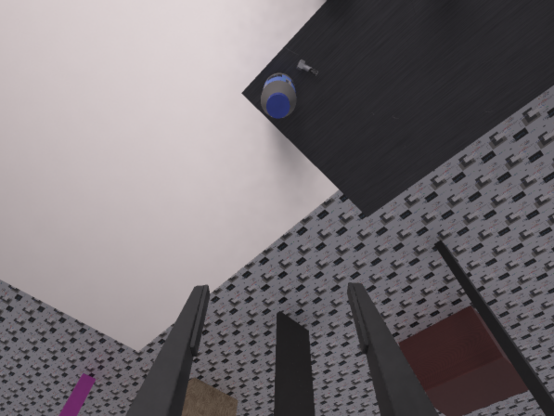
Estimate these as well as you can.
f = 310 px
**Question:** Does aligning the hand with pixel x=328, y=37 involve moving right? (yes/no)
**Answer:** Yes.

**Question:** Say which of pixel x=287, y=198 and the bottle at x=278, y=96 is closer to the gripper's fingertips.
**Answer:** The bottle at x=278, y=96.

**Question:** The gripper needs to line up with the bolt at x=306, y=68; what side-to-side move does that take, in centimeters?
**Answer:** 4.8 cm right.

